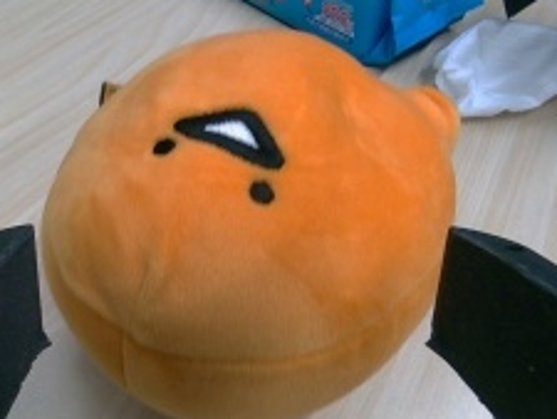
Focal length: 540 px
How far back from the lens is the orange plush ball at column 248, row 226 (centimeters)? Somewhere near 12.0cm.
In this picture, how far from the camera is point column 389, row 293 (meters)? Approximately 0.138m.
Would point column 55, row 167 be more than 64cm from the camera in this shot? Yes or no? no
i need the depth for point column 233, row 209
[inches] Close to 4.7in.
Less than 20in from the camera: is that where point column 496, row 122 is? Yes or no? yes
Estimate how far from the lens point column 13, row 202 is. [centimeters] Maybe 23.4cm.
